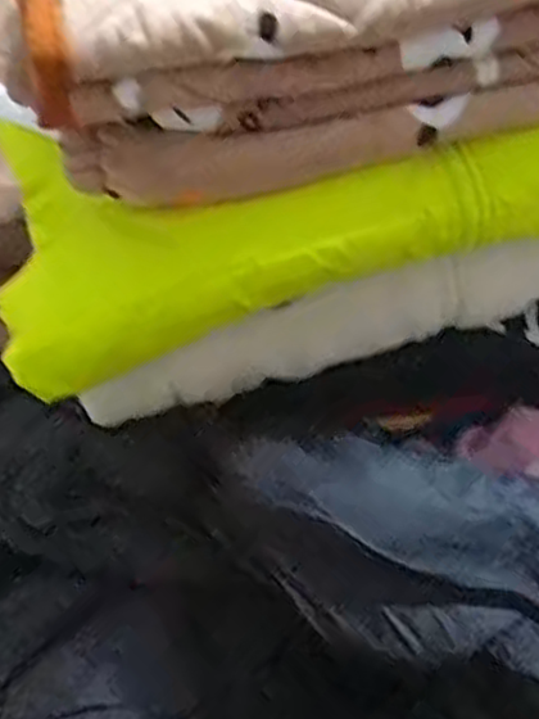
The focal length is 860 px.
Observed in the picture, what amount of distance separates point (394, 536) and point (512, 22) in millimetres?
263

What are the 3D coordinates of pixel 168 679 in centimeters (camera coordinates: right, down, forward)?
(-5.2, 17.4, 49.9)

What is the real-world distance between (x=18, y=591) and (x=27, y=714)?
6.7 centimetres

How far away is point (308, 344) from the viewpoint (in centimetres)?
54.4

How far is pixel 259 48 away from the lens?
383 mm

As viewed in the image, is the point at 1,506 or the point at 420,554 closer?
the point at 420,554

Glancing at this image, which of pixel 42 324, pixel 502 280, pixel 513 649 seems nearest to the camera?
pixel 513 649

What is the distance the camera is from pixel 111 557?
1.753 feet

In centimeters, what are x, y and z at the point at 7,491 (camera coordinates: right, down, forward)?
(-16.0, 7.9, 56.8)

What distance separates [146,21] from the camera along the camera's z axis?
375mm

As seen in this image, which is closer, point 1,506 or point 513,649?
point 513,649

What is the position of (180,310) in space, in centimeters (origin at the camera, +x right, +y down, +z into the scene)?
(-4.4, -2.6, 44.5)

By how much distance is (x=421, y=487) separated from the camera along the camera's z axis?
444 mm

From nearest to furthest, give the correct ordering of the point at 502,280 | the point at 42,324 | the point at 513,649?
the point at 513,649 → the point at 42,324 → the point at 502,280

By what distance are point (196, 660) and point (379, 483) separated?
0.479ft

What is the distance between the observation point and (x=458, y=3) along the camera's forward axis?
0.39 metres

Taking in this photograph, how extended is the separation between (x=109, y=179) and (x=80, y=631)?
26.2cm

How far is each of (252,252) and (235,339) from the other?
11.0 cm

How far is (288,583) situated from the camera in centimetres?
44.6

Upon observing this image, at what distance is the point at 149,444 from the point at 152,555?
0.06m

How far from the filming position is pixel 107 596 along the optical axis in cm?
52.9

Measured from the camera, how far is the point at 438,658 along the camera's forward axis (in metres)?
0.42

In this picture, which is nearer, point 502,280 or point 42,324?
point 42,324
